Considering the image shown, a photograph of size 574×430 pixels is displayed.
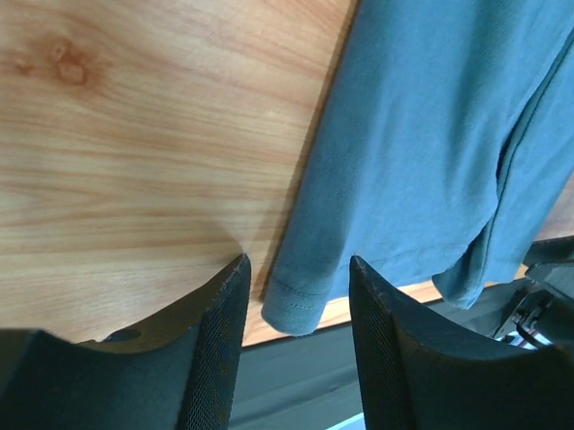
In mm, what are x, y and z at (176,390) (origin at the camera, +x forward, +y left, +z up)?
(62, 18, -29)

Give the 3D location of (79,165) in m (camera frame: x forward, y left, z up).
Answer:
(0.097, 0.052, 0.013)

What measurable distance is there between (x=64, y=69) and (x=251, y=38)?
0.046 m

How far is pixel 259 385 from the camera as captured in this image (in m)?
0.206

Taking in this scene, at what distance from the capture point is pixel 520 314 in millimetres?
398

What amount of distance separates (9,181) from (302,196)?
0.088 metres

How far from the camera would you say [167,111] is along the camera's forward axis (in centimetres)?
10.1

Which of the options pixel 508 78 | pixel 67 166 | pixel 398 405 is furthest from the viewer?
pixel 508 78

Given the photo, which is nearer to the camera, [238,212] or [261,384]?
[238,212]

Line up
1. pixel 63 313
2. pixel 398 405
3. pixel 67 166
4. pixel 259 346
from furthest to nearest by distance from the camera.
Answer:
pixel 259 346 → pixel 63 313 → pixel 67 166 → pixel 398 405

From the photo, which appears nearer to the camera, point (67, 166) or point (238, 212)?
point (67, 166)

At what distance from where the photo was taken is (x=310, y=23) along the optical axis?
10.8cm

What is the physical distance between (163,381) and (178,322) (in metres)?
0.029

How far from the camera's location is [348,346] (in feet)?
0.782

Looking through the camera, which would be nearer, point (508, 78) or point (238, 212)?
point (238, 212)

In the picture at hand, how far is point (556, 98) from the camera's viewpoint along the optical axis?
20.1 centimetres

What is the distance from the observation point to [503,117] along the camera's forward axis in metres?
0.178

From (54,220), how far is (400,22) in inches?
4.62

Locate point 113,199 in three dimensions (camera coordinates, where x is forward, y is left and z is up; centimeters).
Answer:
(10.7, 4.8, 0.4)

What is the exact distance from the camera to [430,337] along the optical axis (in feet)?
0.235

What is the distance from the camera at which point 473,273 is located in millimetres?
232

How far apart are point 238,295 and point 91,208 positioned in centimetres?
4.9

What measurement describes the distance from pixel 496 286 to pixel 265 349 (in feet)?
0.813
